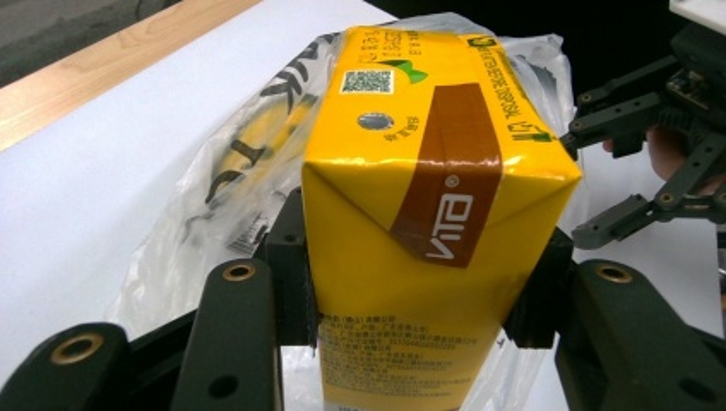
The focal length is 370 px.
As seen in the photo, which lies farther from the camera: the carton seen at (423, 223) or the banana seen at (261, 137)? Answer in JSON. -> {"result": "banana"}
Need to know if point (55, 17) is further from the camera than point (603, 132). Answer in JSON. -> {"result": true}
Is point (158, 363) nearer than 0.16 meters to the camera or not? Answer in JSON. -> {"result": true}
What is the depth value of point (89, 55)? I need it in m. Answer in JSON. -> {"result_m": 0.327}
Is it more than 0.04 meters from the camera to point (536, 319)? Answer in JSON. -> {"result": true}
Guess how far point (514, 144) is from the lens. I need it in m. Answer in JSON. -> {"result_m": 0.061}
How far would I have to move to get from the carton seen at (423, 223) to point (158, 363) in a straight line? I need it in m. Answer in JSON. -> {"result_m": 0.054}
how far away is point (464, 96) from the camera in this shot
I need it in m. Answer in JSON. -> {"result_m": 0.073}
